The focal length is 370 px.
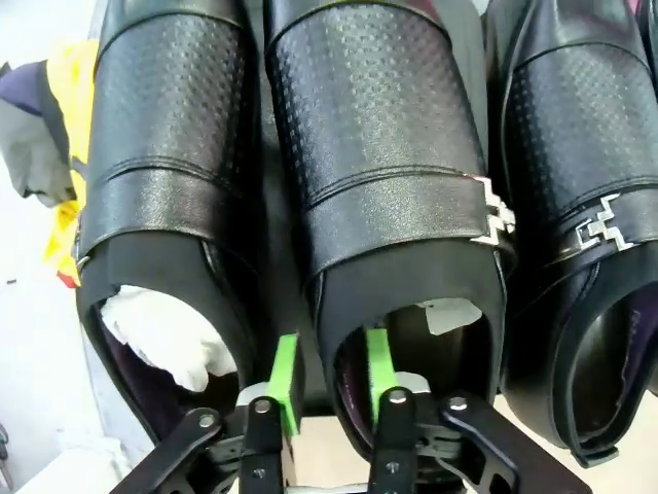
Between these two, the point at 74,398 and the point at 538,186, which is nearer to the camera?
the point at 538,186

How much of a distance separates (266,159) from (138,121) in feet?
0.243

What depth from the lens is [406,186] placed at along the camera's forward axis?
0.112 m

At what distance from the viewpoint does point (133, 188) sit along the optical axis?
0.350 feet

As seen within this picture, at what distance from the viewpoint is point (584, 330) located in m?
0.127

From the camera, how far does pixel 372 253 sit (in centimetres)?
11.0

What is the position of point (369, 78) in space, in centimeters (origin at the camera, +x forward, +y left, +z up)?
(12.0, -1.3, 6.1)

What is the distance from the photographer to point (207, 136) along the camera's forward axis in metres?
0.121

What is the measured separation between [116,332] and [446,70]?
0.165m

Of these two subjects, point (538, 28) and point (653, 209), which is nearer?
point (653, 209)

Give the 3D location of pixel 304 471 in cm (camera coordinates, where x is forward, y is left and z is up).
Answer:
(30.4, 2.6, -20.1)

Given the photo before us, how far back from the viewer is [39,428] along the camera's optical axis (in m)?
1.249

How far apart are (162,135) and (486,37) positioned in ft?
0.549

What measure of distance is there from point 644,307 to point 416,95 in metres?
0.156

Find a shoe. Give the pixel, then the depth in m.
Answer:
[386,196], 0.112 m

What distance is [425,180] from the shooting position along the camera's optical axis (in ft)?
0.368

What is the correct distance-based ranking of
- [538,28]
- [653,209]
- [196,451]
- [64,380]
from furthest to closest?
[64,380] → [538,28] → [653,209] → [196,451]

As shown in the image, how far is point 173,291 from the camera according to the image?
10.4 centimetres
